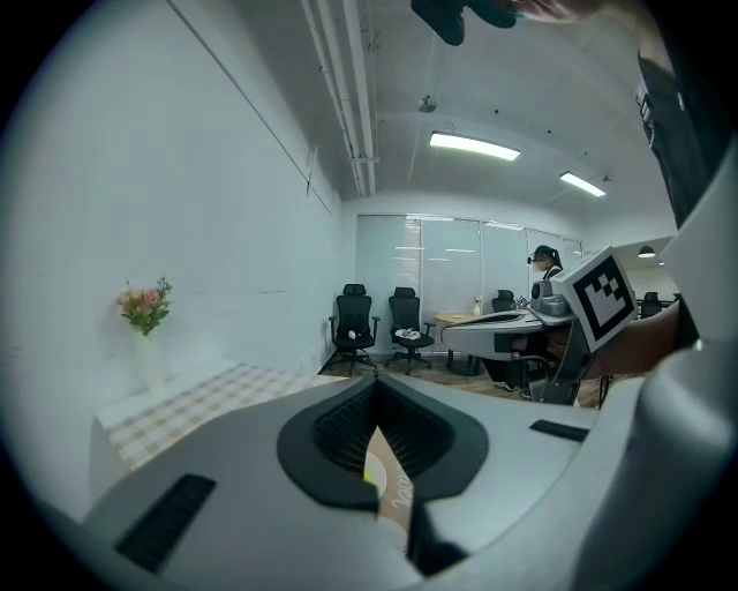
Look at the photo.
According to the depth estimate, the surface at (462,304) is 2.71 metres from the camera.
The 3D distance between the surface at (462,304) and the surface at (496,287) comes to 0.72 metres.
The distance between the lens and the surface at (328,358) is 2.29 metres.
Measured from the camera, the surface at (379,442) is 0.31 metres away.
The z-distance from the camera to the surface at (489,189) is 2.64 metres.
